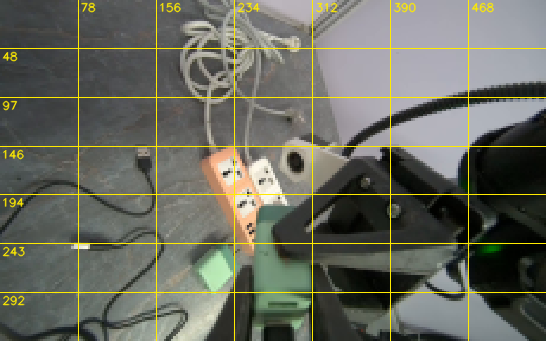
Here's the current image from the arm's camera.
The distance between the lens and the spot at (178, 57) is 29.0 centimetres.
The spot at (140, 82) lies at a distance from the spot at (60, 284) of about 21.8 centimetres.
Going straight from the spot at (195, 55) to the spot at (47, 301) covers 29.7 centimetres.
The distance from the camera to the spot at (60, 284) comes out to 17.5 centimetres.
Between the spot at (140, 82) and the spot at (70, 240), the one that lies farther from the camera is the spot at (140, 82).
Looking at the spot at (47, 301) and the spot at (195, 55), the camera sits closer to the spot at (47, 301).
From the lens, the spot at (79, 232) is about 18.9 centimetres away.
